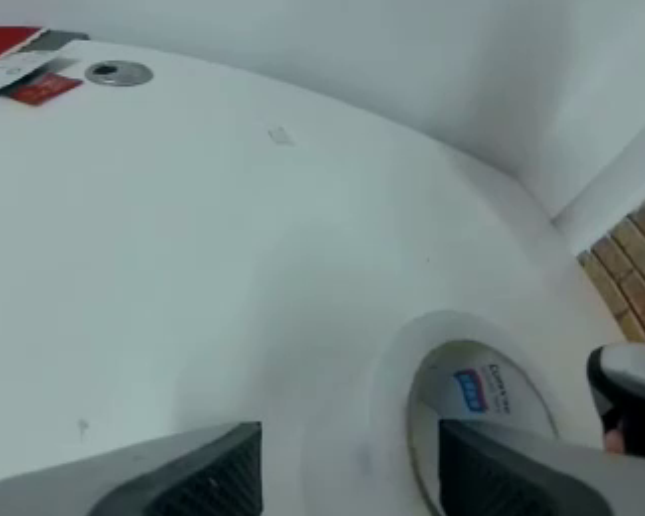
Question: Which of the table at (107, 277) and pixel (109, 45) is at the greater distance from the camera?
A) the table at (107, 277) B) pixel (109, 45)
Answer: B

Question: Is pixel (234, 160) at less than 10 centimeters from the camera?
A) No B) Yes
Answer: A

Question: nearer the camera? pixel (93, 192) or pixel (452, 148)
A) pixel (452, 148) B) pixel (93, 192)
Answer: B

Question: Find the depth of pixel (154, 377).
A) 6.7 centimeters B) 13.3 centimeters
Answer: B

